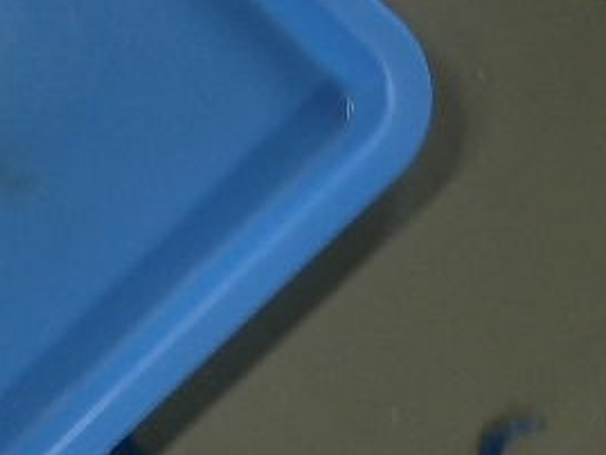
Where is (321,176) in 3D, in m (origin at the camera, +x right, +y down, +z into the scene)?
(0.006, -0.017, 0.352)

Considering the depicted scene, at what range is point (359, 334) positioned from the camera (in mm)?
374

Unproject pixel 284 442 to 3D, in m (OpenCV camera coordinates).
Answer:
(-0.007, 0.076, 0.373)

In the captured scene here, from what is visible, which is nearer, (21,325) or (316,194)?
(316,194)

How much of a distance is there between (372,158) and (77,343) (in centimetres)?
12.5

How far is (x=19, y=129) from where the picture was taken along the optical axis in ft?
1.230

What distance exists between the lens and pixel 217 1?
37.7 centimetres

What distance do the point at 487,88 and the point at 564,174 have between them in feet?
0.129

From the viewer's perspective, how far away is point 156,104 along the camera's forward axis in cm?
37.6

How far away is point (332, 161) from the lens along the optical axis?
0.356 metres

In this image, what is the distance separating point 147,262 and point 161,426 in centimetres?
5.9

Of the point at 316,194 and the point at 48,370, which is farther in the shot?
the point at 48,370

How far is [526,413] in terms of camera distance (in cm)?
37.4

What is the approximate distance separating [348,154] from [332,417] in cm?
9.4

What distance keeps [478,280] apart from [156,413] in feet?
0.402

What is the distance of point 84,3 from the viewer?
0.377 metres

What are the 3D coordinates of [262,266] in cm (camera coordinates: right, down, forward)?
(-1.3, 1.3, 34.5)

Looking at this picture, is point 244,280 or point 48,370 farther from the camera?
point 48,370

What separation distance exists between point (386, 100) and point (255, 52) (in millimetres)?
57

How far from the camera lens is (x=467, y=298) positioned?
1.230 ft

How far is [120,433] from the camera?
0.342 m
